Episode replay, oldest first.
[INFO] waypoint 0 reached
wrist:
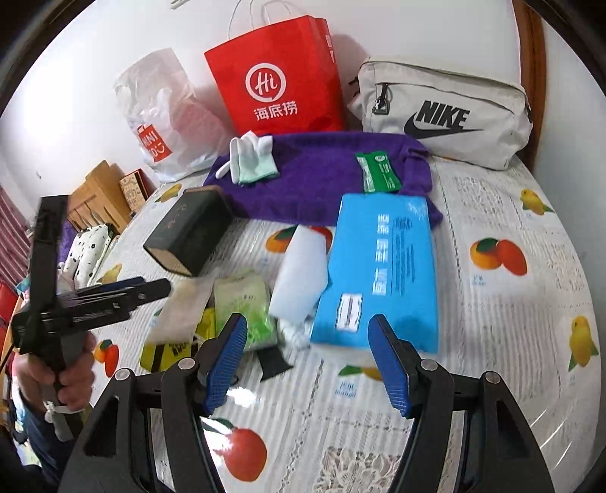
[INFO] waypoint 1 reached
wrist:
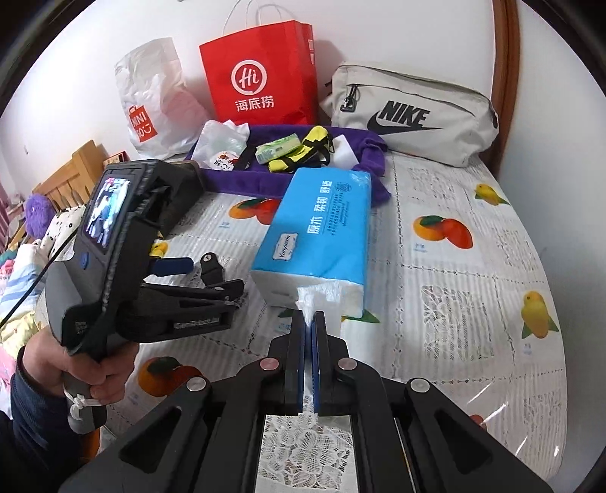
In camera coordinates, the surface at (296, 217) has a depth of 20 centimetres.
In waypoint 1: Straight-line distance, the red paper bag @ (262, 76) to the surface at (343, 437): 57 centimetres.
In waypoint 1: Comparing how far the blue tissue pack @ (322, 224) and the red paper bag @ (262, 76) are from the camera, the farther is the red paper bag.
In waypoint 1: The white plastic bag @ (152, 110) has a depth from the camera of 36 centimetres.
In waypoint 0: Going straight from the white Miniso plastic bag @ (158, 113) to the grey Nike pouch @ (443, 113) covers 54 centimetres.
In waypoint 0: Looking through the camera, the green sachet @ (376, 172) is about 33 centimetres away.
